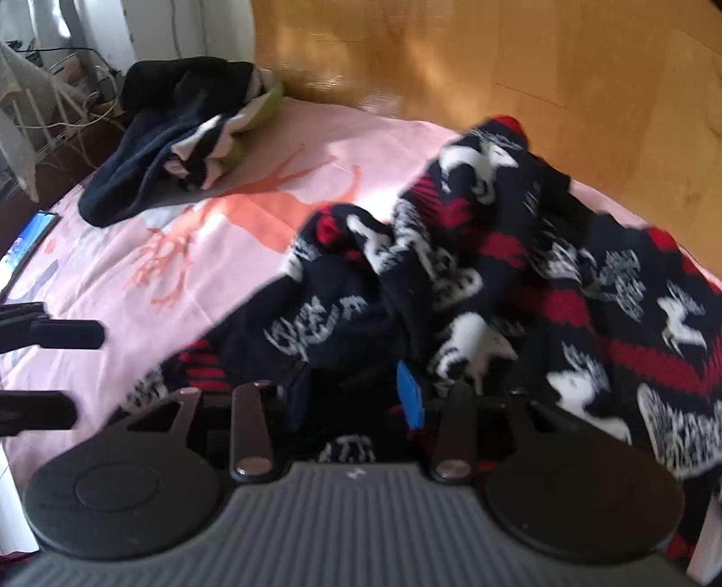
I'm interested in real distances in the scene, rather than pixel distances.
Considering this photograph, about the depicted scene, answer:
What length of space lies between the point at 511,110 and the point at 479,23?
0.100 meters

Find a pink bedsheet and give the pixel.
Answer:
(135, 253)

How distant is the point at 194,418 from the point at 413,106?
39.4cm

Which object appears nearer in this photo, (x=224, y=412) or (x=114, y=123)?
(x=224, y=412)

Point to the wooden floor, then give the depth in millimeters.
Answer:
(496, 58), 245 millimeters

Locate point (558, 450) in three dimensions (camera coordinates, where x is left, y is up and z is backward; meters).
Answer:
(-0.043, -0.034, -0.054)

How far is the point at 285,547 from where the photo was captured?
3.7cm

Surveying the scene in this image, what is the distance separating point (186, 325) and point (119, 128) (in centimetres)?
56.9

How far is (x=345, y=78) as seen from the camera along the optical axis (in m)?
0.373

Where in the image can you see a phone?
[32, 234]

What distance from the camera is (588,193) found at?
270 mm

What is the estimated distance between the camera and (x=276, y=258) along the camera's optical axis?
0.254 metres

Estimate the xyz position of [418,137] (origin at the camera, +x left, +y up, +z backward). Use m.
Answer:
(-0.073, 0.177, -0.346)

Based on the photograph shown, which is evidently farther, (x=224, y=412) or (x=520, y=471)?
(x=224, y=412)

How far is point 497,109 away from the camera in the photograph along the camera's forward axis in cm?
28.9

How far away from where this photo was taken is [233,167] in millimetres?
353

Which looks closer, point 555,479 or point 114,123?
point 555,479

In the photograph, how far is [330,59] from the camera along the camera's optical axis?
0.362 meters

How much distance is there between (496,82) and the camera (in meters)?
0.267

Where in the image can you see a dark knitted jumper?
(474,271)

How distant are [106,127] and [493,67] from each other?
71.1cm
